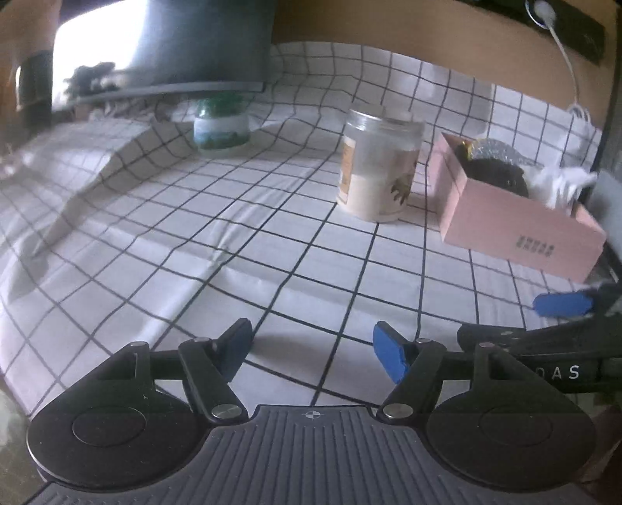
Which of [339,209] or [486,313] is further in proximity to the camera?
[339,209]

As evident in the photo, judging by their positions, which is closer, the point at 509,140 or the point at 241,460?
the point at 241,460

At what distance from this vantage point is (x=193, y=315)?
6.73 inches

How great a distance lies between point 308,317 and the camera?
0.180 metres

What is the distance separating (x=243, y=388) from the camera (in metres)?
0.139

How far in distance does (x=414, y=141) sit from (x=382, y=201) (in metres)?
0.063

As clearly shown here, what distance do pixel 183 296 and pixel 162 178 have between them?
0.704 feet

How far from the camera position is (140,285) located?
186 mm

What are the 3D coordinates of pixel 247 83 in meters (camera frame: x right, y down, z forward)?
(-0.094, -0.249, 0.357)

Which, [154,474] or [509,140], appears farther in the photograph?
[509,140]

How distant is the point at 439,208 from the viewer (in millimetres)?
285

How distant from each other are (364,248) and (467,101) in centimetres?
33.1

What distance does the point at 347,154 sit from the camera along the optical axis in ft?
0.829

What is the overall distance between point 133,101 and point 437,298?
26.53 inches

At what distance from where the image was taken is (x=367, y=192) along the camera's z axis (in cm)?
25.6

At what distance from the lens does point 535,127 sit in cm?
33.0

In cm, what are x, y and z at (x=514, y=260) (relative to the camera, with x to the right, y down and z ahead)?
(19.9, 0.4, 23.7)
